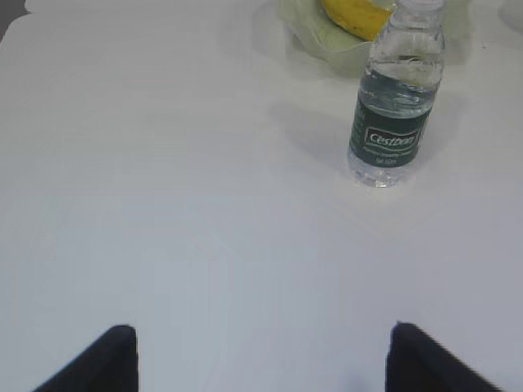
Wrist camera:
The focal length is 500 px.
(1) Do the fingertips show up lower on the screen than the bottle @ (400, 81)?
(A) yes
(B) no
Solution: (A)
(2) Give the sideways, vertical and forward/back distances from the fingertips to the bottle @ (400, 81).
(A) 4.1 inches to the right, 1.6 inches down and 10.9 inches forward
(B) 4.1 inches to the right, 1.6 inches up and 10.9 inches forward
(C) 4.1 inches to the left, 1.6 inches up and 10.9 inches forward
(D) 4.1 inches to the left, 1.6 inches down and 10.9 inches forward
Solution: (B)
